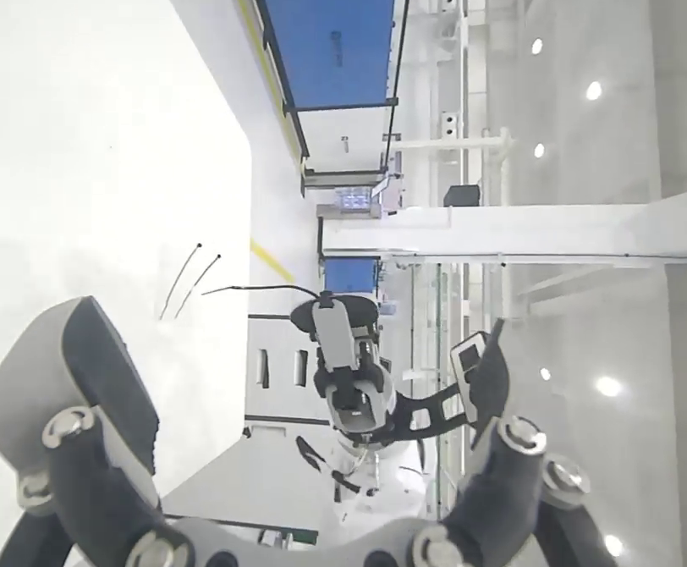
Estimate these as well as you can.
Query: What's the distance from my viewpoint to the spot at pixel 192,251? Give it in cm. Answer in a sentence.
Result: The distance between the lens and the spot at pixel 192,251 is 52 cm.
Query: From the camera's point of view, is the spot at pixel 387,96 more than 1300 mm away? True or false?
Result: true
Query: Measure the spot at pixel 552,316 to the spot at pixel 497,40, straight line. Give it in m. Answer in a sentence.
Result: In the real scene, the spot at pixel 552,316 and the spot at pixel 497,40 are separated by 3.98 m, point to point.
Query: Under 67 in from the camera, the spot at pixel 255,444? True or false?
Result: true
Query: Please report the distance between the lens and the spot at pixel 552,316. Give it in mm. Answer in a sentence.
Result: From where the picture was taken, the spot at pixel 552,316 is about 4987 mm away.
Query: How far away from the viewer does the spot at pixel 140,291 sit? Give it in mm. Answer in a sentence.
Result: Looking through the camera, the spot at pixel 140,291 is about 388 mm away.
